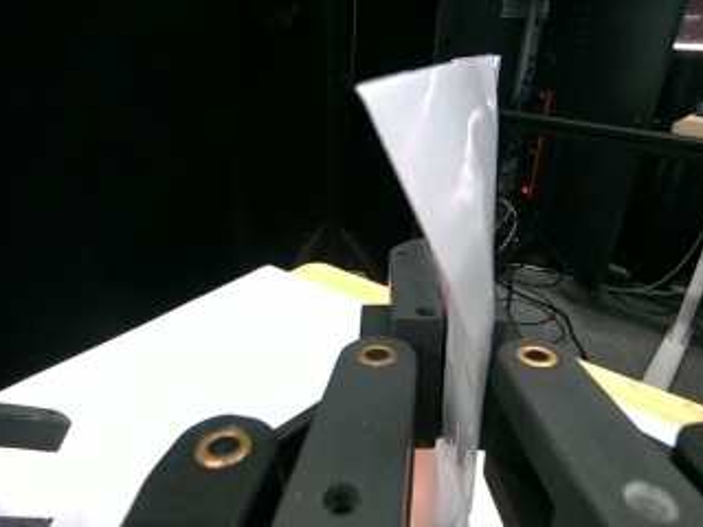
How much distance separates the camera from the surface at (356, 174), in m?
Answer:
1.531 m
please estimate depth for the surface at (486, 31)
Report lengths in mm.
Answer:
1450 mm
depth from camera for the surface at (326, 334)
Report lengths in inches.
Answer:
18.3 in
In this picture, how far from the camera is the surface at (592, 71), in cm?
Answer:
149.5 cm
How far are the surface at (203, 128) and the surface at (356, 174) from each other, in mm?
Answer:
517 mm
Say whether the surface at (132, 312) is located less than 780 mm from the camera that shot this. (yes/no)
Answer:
no
